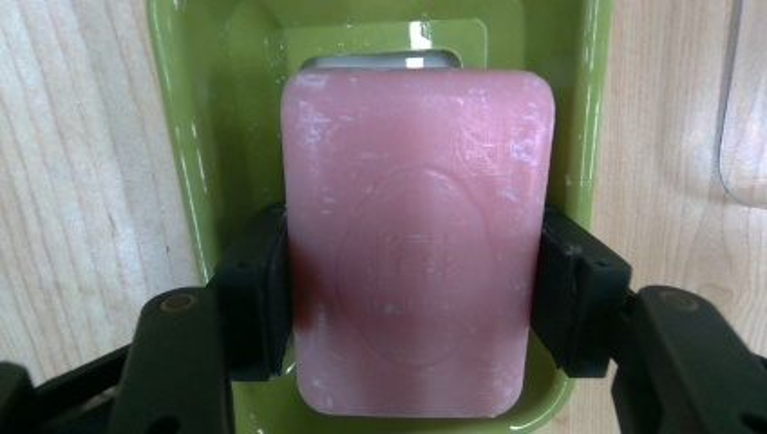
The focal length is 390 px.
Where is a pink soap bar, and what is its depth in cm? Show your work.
Location: (416, 145)
Opposite edges: (290, 243), (538, 243)
Apparent span = 538 - 290 = 248 px
True span ≈ 4.3 cm
Depth = focal length × true span / apparent span = 390 × 4.3 / 248 = 6.8 cm
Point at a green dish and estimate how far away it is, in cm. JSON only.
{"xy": [232, 44], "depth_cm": 8.7}
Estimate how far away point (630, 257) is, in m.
0.134
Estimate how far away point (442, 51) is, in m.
0.102
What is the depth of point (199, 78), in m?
0.077
